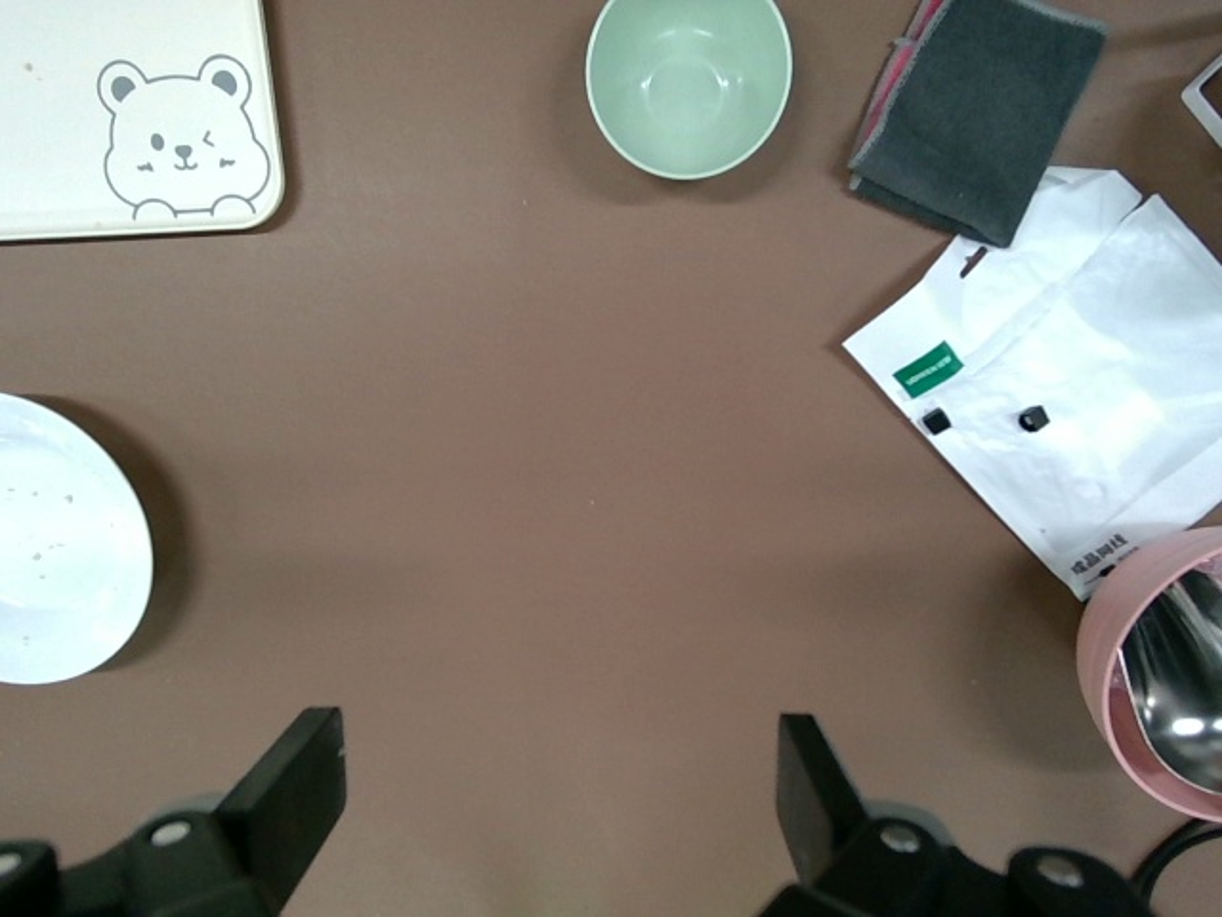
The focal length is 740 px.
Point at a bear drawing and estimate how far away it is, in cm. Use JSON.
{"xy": [184, 153], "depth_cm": 49.9}
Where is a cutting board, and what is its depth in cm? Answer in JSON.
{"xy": [138, 106], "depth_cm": 49.4}
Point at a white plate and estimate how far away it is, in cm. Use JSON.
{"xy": [73, 530], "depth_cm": 55.8}
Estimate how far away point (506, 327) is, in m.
0.519
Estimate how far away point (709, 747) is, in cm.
58.5
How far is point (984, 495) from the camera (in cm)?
52.8
